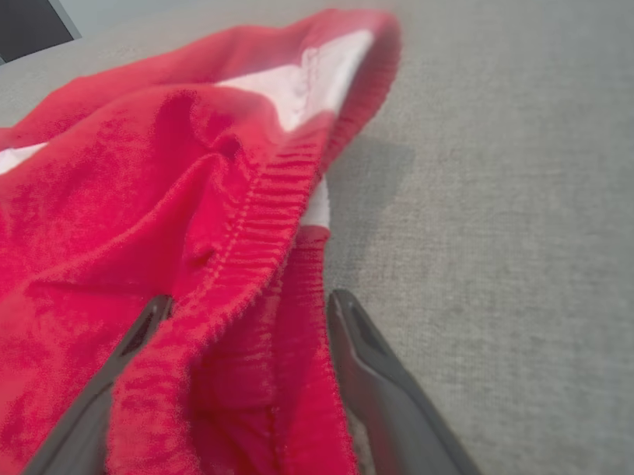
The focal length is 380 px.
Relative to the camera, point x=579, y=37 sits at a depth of 5.7 inches.
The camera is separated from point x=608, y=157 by 4.4 inches.
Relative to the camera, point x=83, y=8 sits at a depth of 26.3 inches.
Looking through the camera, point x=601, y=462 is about 2.9 inches away.
